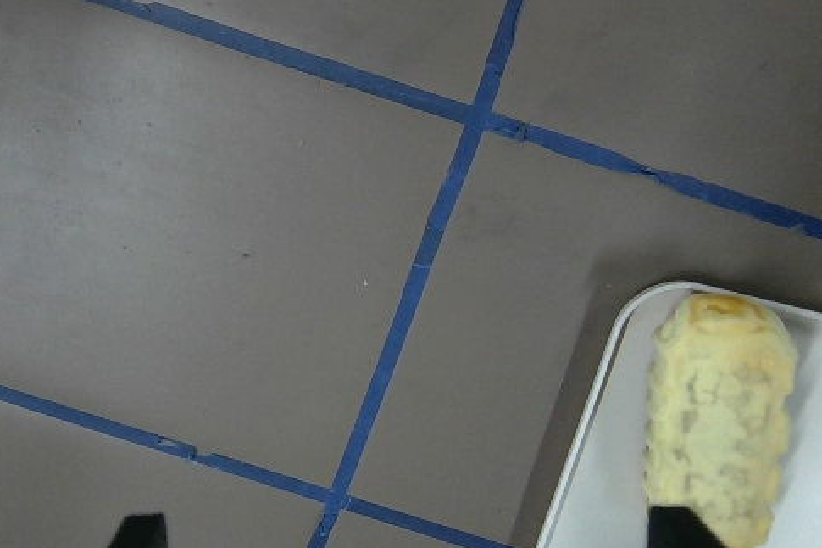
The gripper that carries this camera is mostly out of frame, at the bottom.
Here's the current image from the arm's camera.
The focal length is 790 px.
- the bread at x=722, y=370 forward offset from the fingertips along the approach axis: 22.2 cm.
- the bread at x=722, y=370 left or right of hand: Right.
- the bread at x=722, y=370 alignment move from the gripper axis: 17.2 cm to the right, 2.9 cm down.
